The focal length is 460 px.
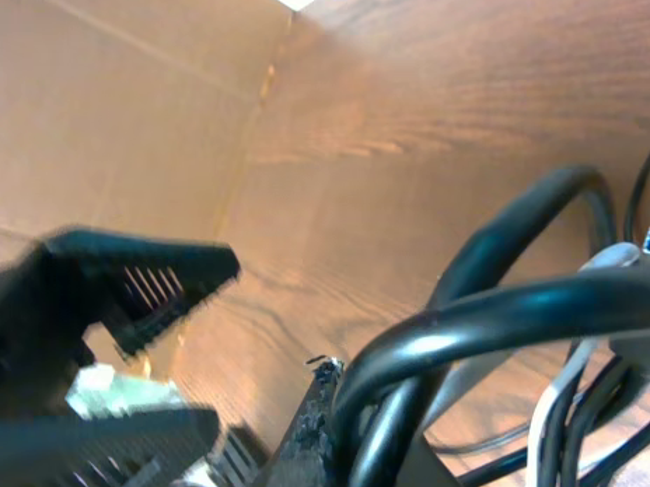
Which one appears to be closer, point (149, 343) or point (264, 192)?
point (149, 343)

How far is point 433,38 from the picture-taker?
1.705 feet

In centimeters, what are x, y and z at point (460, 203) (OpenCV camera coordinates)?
(12.4, -3.7, 41.1)

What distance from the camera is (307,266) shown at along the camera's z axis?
60.0 centimetres

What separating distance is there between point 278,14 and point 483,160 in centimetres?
71.7

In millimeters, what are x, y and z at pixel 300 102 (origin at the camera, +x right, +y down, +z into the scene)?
(-42, -243, 785)

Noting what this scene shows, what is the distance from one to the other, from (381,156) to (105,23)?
0.589 meters

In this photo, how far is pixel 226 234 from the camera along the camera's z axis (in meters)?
0.889

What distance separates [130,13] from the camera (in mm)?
814

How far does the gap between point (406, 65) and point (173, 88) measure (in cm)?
50.4

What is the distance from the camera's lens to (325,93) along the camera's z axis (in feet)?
2.335

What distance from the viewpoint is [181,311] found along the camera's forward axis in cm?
21.3

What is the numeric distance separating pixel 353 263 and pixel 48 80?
0.623 metres

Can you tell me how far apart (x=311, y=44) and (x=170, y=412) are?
81.0cm

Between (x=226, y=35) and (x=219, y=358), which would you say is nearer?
(x=219, y=358)

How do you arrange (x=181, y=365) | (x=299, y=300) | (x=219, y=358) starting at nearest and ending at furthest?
(x=299, y=300) → (x=219, y=358) → (x=181, y=365)

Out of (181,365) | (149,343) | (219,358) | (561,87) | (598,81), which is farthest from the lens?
(181,365)

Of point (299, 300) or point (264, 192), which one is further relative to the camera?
point (264, 192)

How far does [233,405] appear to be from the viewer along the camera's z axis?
25.91 inches

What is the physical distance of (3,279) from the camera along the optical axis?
0.185 metres

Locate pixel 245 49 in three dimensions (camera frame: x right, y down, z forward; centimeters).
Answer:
(-16.0, -39.3, 92.2)

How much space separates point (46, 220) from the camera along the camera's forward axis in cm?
78.9

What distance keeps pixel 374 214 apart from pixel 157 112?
0.546 m
